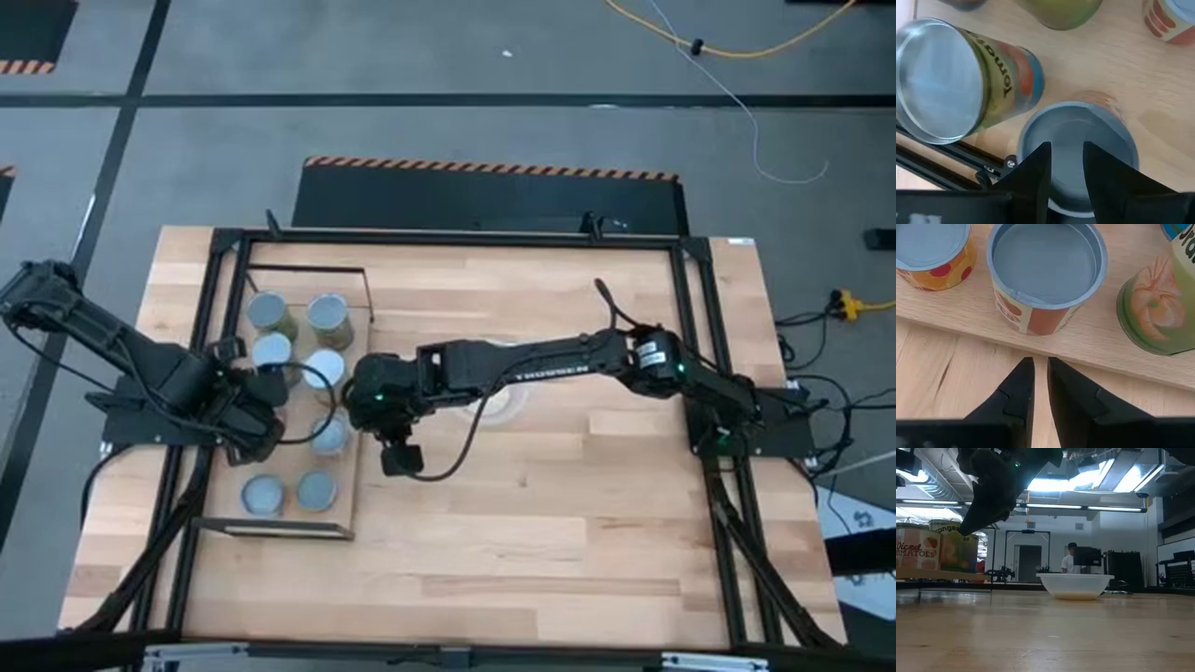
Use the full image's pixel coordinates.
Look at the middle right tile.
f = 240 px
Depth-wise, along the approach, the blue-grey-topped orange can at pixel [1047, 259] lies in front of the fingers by 4.0 cm.
